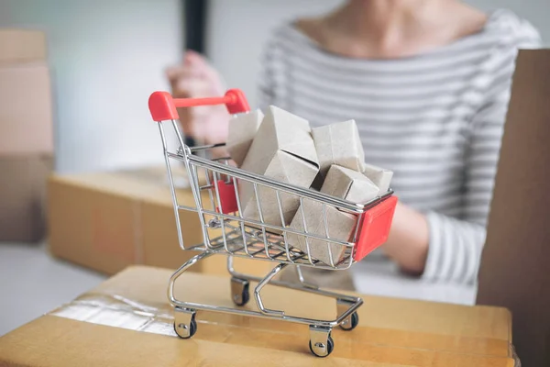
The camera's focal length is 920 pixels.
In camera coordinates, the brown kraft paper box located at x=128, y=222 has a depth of 653 mm.
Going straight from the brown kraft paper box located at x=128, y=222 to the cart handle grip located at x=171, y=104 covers 263 mm.
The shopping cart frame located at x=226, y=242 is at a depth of 417 mm.
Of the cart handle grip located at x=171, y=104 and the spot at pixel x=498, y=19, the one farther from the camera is the spot at pixel x=498, y=19.
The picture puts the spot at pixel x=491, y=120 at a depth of 706 mm.
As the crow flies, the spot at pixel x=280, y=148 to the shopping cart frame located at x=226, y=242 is 53 mm.
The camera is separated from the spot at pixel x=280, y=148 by 394 mm.
